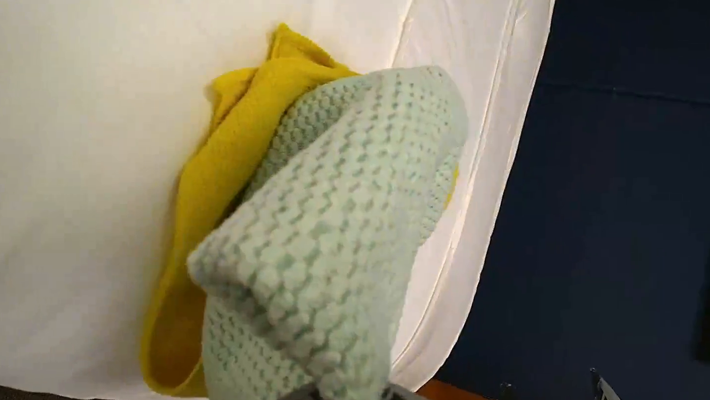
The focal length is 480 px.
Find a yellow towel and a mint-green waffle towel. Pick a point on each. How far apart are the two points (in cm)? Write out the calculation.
Yellow towel: pixel (256, 95), depth ≈ 16.8 cm
Mint-green waffle towel: pixel (305, 272), depth ≈ 10.9 cm
Offset in the image plane ≈ 6.5 cm
Depth offset = 16.8 - 10.9 = 5.9 cm
Distance = √(offset in the image plane² + depth offset²) = √(6.5² + 5.9²) = 8.8 cm
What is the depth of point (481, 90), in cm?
45.3
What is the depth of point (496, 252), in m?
1.39
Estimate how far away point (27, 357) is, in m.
0.14
